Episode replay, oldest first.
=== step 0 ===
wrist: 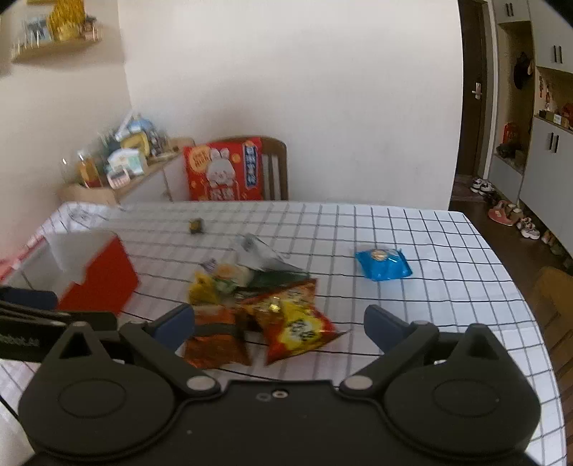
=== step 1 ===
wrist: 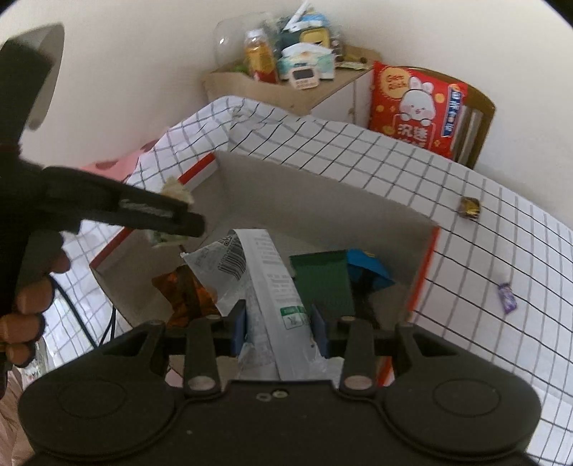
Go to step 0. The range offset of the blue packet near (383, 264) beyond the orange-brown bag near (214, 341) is 13.3 cm.
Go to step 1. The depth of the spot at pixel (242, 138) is 50.3 cm.
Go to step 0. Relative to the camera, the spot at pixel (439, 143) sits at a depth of 104.8 cm.
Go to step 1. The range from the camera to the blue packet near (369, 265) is 24.8 cm.
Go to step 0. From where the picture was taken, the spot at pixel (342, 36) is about 84.1 cm away.
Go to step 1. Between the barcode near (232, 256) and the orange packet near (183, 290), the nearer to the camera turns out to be the barcode.
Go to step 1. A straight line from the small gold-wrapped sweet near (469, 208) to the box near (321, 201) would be 24.0 cm long.
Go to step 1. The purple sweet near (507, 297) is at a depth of 24.7 cm.
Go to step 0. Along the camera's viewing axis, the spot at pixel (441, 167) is 111.9 cm out.
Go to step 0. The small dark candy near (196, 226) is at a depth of 55.1 cm.
